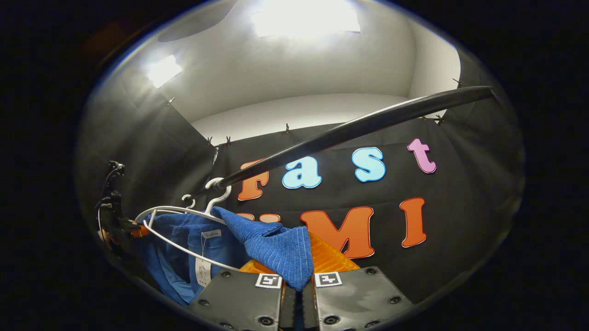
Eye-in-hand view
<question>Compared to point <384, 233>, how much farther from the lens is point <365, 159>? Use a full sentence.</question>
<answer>The depth offset of point <365, 159> relative to point <384, 233> is 0.27 metres.</answer>
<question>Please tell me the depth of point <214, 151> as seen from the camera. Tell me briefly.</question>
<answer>Point <214, 151> appears at a camera distance of 1.25 metres.</answer>
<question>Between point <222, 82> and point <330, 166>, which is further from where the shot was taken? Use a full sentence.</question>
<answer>Between point <330, 166> and point <222, 82>, the greater distance from the camera belongs to point <222, 82>.</answer>
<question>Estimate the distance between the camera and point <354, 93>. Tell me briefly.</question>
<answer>The depth of point <354, 93> is 1.98 metres.</answer>
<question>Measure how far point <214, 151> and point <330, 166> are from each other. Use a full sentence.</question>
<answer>The segment joining point <214, 151> and point <330, 166> has a length of 1.07 metres.</answer>
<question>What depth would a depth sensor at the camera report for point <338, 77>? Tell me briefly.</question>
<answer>The distance between the lens and point <338, 77> is 1.71 metres.</answer>
